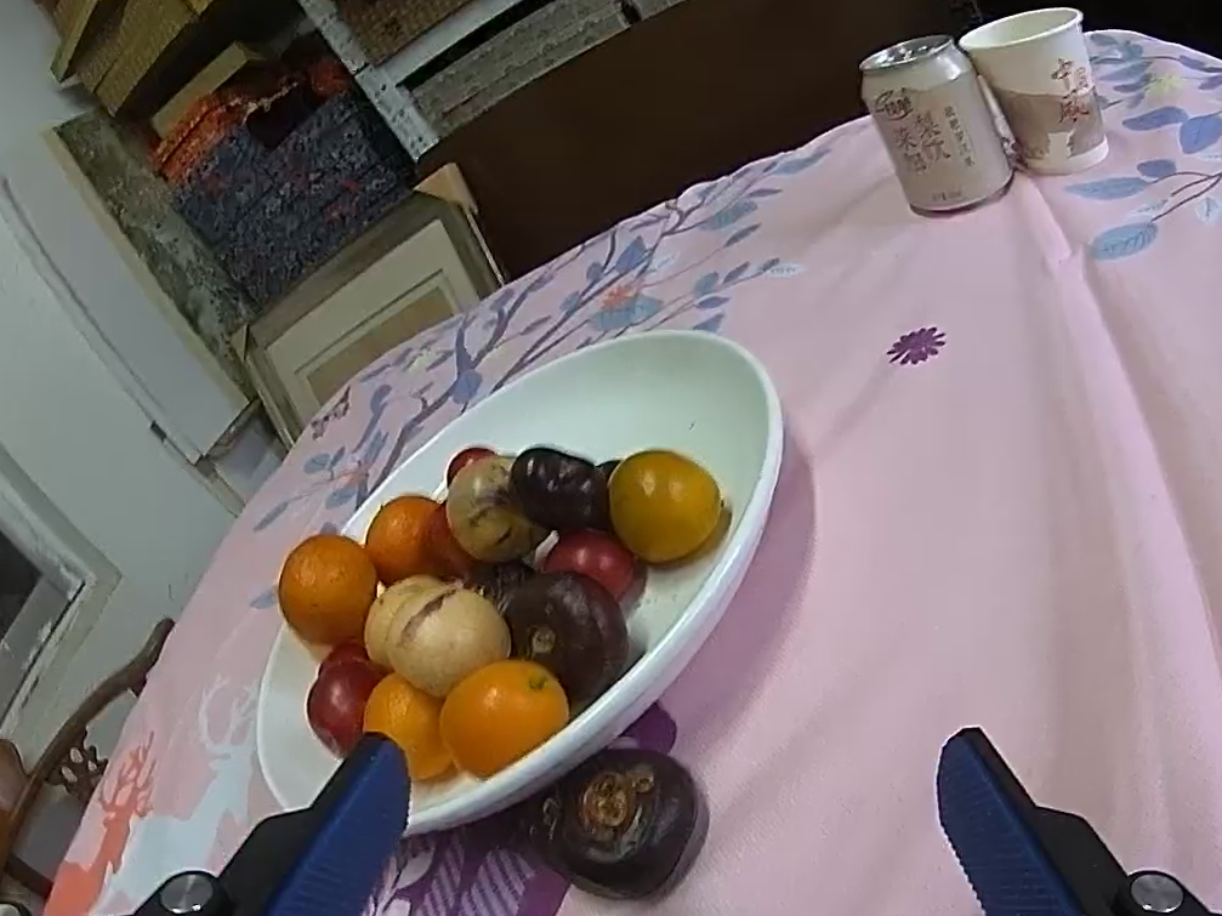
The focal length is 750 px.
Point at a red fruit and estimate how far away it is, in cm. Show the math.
Location: (594, 556)
Edges: (554, 544), (636, 577)
Apparent span = √((636 − 554)² + (577 − 544)²) = 88 px
True span ≈ 2.9 cm
Depth = focal length × true span ÷ apparent span = 750 × 2.9 ÷ 88 = 24.7 cm
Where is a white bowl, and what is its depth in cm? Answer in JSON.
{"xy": [702, 397], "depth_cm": 31.0}
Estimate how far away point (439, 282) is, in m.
1.201
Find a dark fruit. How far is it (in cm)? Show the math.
Location: (560, 490)
Edges: (512, 488), (607, 488)
Apparent span = 607 − 512 = 95 px
True span ≈ 3.1 cm
Depth = focal length × true span ÷ apparent span = 750 × 3.1 ÷ 95 = 24.5 cm
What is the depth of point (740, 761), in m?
0.201
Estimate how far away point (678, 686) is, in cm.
23.1
